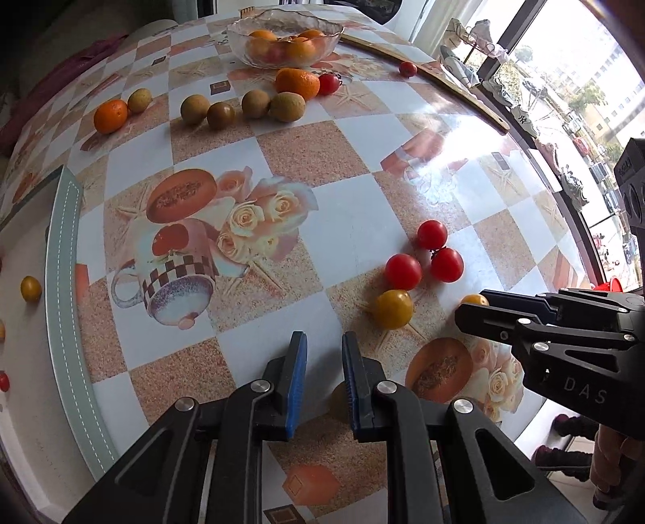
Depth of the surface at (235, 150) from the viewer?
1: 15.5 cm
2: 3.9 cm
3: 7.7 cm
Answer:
1
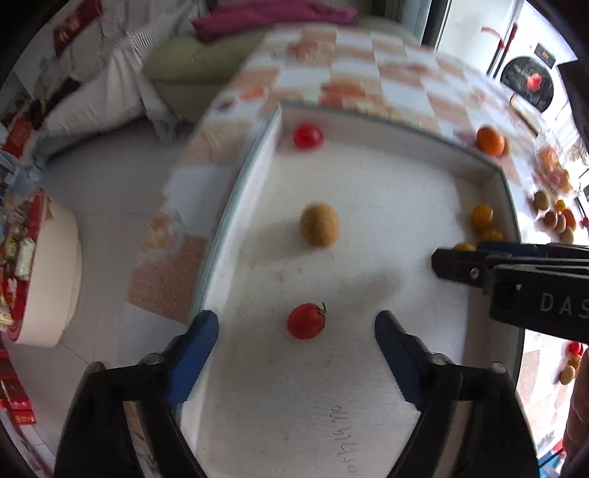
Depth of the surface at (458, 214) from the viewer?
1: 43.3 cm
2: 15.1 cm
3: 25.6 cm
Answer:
2
